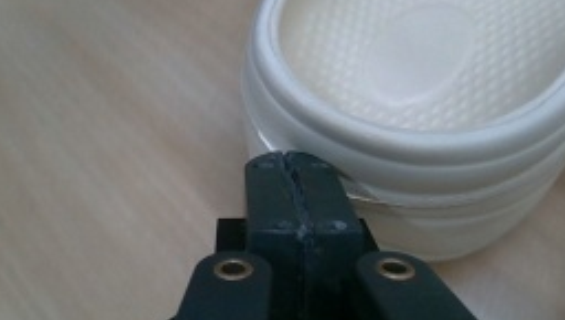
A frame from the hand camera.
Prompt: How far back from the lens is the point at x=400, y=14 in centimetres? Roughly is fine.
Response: 14

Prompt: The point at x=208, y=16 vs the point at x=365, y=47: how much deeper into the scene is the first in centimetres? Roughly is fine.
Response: 7

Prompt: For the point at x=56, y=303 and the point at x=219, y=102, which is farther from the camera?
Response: point at x=219, y=102

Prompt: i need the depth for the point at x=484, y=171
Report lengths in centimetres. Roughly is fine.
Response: 10

